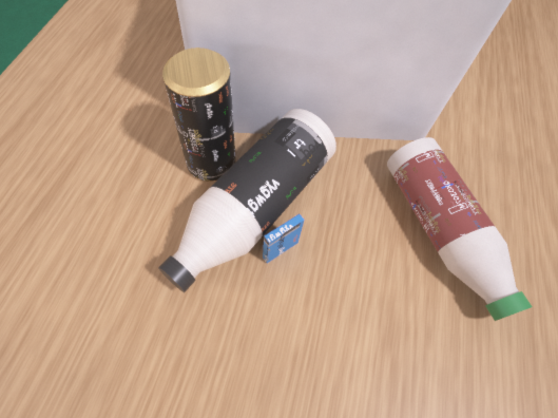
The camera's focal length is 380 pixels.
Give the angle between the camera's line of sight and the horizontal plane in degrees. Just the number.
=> 63
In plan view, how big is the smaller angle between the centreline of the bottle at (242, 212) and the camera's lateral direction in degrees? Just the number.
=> 52
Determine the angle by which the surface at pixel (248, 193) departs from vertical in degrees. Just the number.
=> 76
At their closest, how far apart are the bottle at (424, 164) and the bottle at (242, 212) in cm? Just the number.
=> 5
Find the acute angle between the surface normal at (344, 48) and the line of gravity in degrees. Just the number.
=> 90
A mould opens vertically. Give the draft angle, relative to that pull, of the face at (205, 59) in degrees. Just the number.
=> 90
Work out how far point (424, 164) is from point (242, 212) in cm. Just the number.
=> 18
